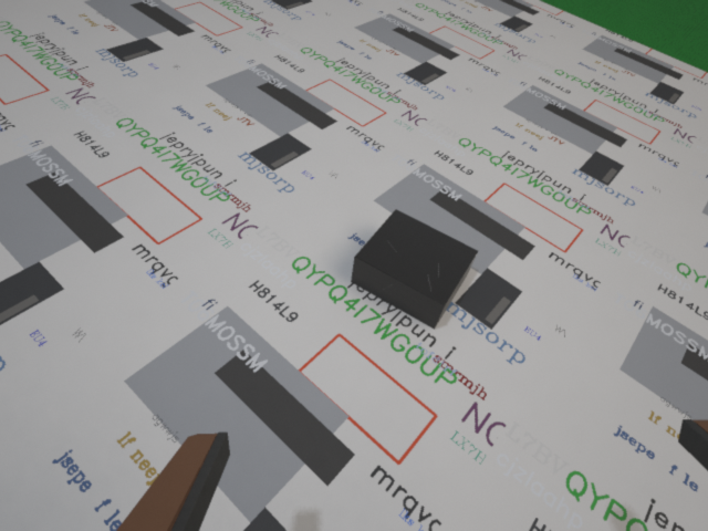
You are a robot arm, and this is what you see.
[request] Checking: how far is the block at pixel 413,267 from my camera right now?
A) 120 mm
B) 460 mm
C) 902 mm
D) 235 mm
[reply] D
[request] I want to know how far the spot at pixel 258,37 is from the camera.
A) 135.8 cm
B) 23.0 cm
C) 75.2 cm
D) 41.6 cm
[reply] D
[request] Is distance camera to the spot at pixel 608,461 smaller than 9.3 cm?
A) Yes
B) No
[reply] B
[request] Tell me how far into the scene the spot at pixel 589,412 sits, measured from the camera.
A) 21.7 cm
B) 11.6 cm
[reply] A
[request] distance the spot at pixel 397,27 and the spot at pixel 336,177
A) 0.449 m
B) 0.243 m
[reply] B
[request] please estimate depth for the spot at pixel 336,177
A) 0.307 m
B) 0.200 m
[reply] A
